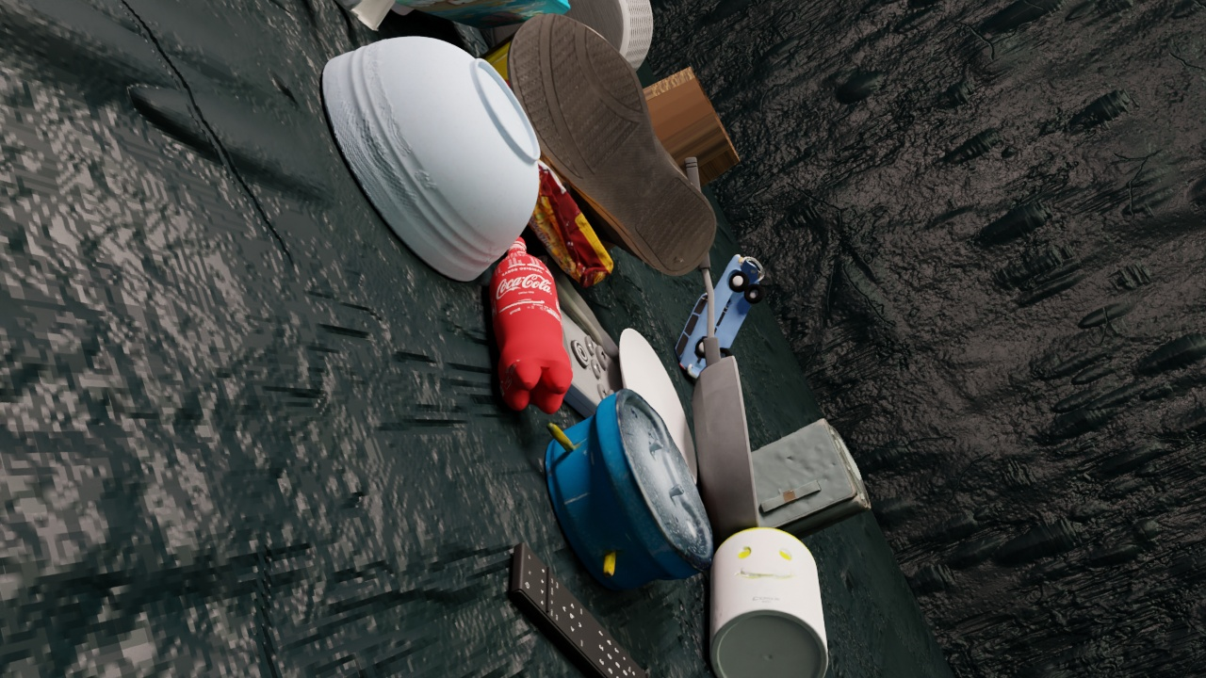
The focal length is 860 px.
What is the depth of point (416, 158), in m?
0.475
